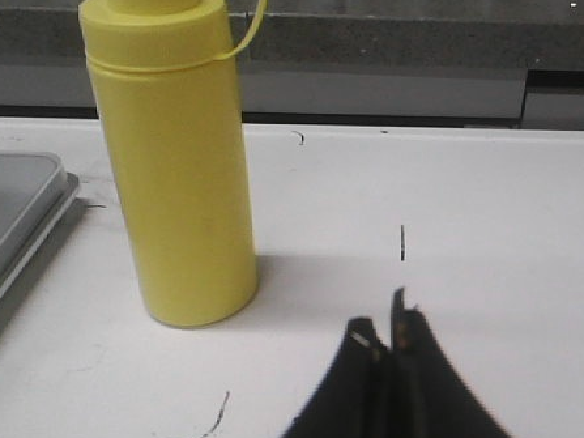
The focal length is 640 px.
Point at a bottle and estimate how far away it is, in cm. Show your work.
Location: (154, 30)
Edge pixels: (103, 126), (239, 103)
Size in pixels = √((239 - 103)² + (126 - 103)²) = 138 px
Physical size ≈ 6.1 cm
Distance = focal length × physical size / size in pixels = 640 × 6.1 / 138 = 28.3 cm
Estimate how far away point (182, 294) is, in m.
0.328
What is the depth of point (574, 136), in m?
0.537
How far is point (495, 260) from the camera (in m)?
0.396
